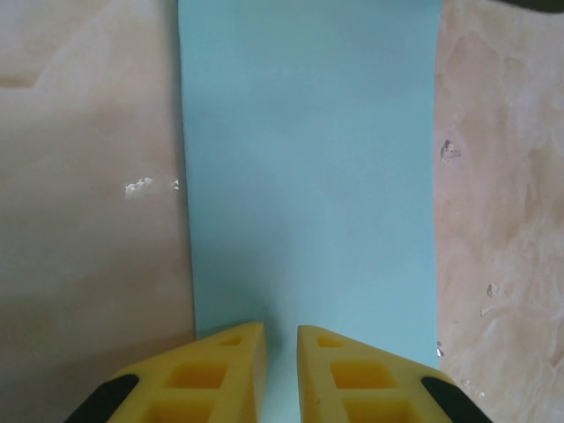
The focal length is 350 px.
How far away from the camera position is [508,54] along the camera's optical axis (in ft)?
0.53

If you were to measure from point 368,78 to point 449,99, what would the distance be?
0.05 metres

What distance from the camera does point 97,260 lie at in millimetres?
72

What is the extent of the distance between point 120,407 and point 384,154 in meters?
0.10

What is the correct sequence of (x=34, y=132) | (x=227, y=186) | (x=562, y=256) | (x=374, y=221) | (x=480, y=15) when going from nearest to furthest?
1. (x=34, y=132)
2. (x=227, y=186)
3. (x=374, y=221)
4. (x=480, y=15)
5. (x=562, y=256)

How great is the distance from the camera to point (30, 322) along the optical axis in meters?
0.07

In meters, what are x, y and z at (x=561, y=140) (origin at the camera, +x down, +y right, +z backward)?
(-0.043, 0.165, -0.198)

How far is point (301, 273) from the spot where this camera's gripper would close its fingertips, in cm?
2.0

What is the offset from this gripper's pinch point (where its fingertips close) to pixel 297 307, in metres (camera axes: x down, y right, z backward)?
(-0.007, 0.005, -0.007)

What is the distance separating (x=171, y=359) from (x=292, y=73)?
0.08 m

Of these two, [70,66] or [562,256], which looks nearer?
[70,66]

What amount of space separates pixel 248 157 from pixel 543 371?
216mm

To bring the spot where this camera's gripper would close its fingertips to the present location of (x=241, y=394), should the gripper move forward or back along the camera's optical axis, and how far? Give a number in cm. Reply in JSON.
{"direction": "back", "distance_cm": 3.5}

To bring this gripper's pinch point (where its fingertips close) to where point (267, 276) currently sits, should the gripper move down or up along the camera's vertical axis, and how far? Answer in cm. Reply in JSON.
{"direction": "up", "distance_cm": 1.7}

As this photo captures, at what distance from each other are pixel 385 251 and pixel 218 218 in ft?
0.21

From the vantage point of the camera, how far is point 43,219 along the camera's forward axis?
6.7 cm

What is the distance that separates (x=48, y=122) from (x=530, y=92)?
21.0 cm

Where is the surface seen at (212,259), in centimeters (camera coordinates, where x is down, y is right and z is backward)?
(1.1, -1.6, -8.6)

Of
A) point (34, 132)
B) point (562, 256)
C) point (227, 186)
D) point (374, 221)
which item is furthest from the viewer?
point (562, 256)

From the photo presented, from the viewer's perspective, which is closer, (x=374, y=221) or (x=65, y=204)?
(x=65, y=204)

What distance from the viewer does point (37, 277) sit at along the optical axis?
0.07 m

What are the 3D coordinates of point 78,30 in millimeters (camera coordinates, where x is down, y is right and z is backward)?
(-37, -40, -69)

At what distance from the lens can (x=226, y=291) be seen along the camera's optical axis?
0.09 m

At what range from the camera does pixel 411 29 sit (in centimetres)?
12.4

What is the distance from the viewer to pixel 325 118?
0.342 ft

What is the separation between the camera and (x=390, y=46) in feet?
0.39
